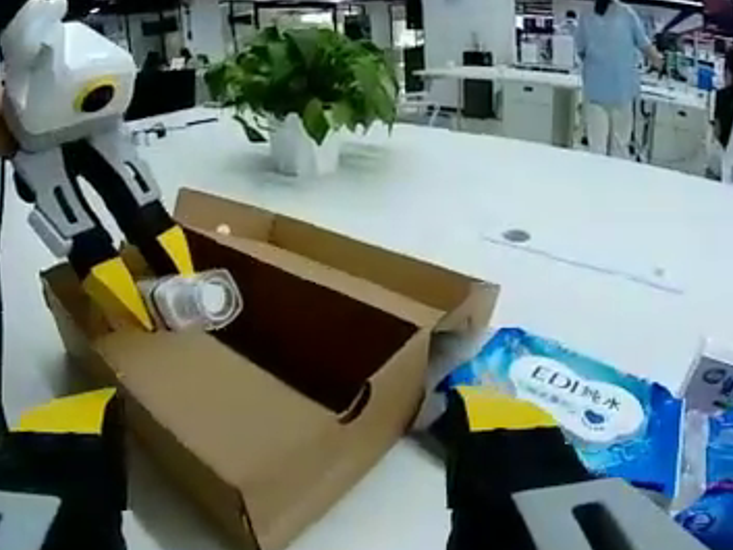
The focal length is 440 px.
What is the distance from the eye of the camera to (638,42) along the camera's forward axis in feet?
6.593

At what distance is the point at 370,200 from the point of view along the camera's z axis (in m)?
0.709

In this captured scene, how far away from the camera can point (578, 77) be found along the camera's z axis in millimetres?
3035

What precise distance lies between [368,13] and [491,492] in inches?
248.77

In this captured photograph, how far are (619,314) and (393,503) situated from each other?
0.314 m

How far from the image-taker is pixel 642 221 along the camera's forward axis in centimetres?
61.7

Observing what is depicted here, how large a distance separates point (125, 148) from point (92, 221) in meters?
0.063

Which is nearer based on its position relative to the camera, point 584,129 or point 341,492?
point 341,492

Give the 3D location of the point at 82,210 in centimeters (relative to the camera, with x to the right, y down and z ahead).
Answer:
(-16.3, -3.3, 21.2)

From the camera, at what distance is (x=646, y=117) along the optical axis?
2.379 metres

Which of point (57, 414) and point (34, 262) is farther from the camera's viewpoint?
point (34, 262)

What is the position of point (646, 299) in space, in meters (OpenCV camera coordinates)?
(0.327, 0.043, 0.433)

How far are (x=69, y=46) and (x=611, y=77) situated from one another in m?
2.827

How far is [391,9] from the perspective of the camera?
5222 mm

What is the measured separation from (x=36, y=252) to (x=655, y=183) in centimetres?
116.1

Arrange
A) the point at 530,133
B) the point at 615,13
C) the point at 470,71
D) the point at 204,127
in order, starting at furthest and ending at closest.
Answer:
1. the point at 470,71
2. the point at 530,133
3. the point at 615,13
4. the point at 204,127

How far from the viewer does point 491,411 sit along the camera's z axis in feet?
0.336

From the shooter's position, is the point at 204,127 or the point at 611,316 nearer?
the point at 611,316

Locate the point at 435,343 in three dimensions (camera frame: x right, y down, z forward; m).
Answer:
(0.047, 0.047, 0.292)

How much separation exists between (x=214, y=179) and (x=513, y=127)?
9.217 feet

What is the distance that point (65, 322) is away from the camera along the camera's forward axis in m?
0.291

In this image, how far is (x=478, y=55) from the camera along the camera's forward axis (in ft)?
15.894

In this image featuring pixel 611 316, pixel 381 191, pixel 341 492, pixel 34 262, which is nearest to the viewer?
pixel 341 492
